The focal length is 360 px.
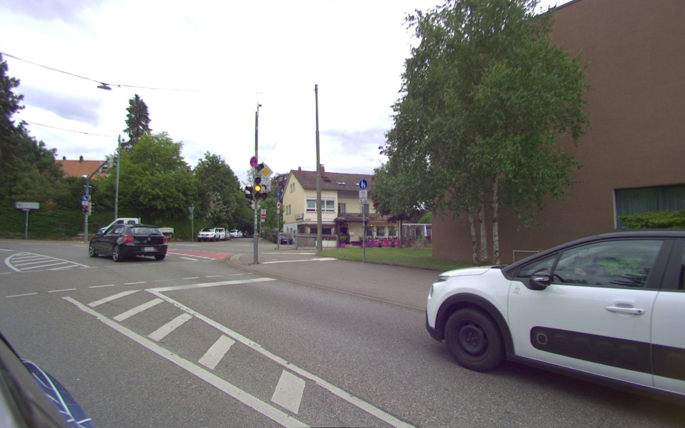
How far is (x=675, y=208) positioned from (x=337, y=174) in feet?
140

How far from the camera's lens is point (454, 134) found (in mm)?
9915

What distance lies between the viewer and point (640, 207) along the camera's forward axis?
41.1 feet

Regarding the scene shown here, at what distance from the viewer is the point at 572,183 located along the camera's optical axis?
11345 millimetres

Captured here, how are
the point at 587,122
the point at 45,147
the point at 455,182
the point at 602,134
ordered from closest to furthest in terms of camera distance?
the point at 455,182, the point at 587,122, the point at 602,134, the point at 45,147

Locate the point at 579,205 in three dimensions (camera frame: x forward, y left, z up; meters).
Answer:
(13.43, -9.14, 0.28)

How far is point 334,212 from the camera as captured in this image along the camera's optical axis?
46.2 meters

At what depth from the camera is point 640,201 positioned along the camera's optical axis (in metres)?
12.5

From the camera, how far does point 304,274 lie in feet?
36.2

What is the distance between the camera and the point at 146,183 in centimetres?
3478

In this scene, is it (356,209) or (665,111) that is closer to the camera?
(665,111)

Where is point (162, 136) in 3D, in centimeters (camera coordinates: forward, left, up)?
(4061, 1988, 843)

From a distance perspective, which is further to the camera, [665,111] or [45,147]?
[45,147]

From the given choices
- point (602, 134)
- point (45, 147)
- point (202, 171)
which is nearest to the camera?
point (602, 134)

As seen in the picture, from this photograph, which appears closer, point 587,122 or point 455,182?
point 455,182

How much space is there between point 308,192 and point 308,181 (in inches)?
124

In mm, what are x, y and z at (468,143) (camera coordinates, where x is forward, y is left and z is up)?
(9668, -3577, 1826)

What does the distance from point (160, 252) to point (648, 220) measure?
624 inches

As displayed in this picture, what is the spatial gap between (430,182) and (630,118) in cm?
713

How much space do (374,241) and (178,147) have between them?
26.4m

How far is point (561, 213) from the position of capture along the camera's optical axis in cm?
1387

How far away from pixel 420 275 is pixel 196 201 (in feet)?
117

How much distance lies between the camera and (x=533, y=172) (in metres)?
9.82
